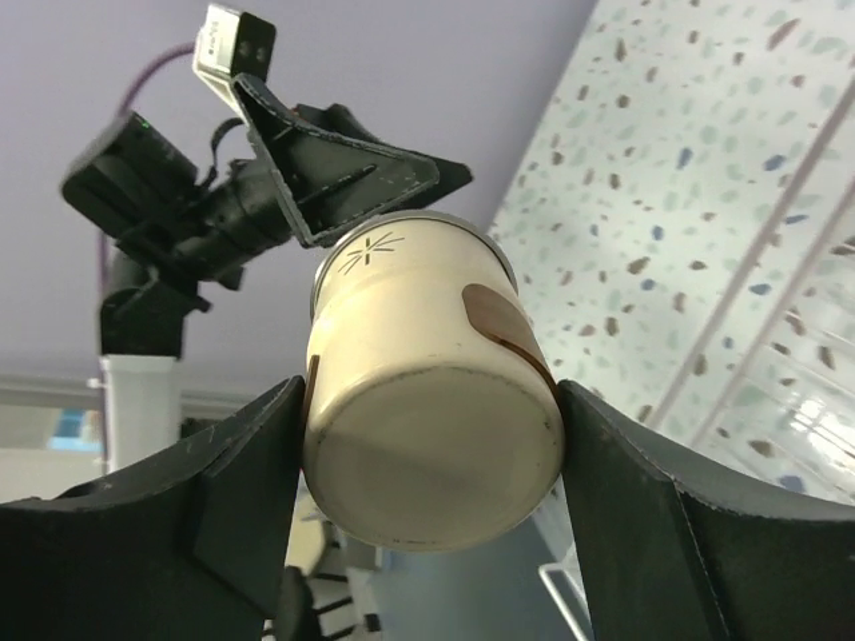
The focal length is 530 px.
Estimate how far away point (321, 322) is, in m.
0.147
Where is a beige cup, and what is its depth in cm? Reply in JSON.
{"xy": [434, 450], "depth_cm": 11.9}
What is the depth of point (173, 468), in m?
0.084
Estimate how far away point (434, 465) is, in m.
0.121
